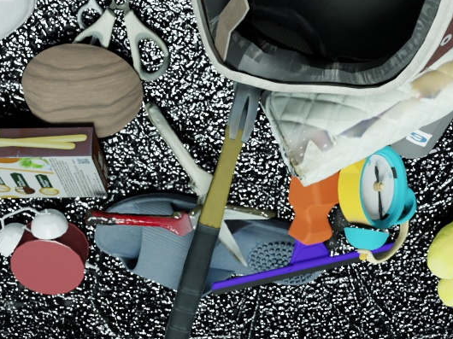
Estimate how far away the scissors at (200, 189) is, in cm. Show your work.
Edge pixels: (142, 104), (266, 218)
Real span across the view ≈ 17.2 cm
Span in the image = √((266 - 142)² + (218 - 104)²) = 168 px
Focal length ≈ 780 px
Depth = focal length × real span / span in the image = 780 × 17.2 / 168 = 79.9 cm
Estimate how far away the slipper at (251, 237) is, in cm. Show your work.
Edge pixels: (93, 241), (292, 241)
Real span across the view ≈ 21.8 cm
Span in the image = 292 - 93 = 199 px
Depth = focal length × real span / span in the image = 780 × 21.8 / 199 = 85.4 cm
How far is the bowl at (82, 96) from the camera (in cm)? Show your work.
Edge pixels: (22, 90), (143, 90)
Real span across the view ≈ 11.7 cm
Span in the image = 143 - 22 = 121 px
Depth = focal length × real span / span in the image = 780 × 11.7 / 121 = 75.4 cm
